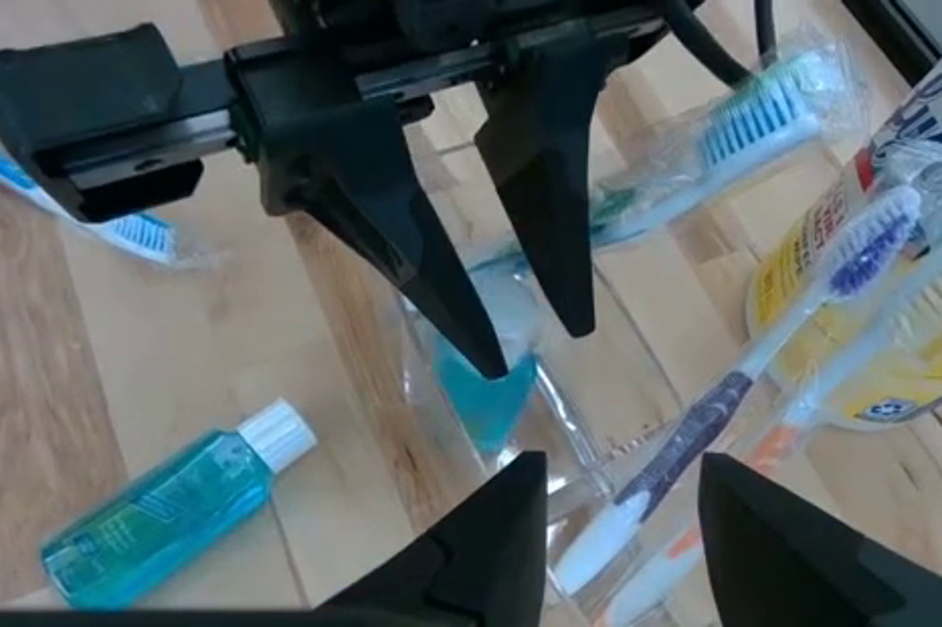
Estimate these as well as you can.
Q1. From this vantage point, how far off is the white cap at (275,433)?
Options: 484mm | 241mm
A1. 241mm

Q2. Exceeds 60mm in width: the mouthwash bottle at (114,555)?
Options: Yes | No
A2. No

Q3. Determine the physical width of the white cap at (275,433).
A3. 20mm

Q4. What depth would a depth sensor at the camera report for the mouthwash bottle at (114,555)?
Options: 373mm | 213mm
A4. 213mm

